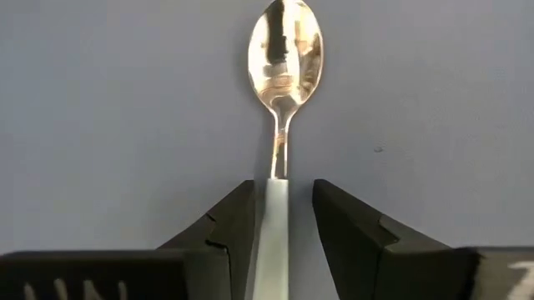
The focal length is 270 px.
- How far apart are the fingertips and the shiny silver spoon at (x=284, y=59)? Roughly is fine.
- around 6 centimeters
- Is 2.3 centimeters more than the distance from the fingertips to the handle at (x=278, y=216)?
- yes
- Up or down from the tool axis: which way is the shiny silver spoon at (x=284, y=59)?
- up
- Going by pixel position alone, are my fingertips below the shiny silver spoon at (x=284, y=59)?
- yes
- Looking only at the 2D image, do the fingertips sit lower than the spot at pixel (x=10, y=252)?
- no
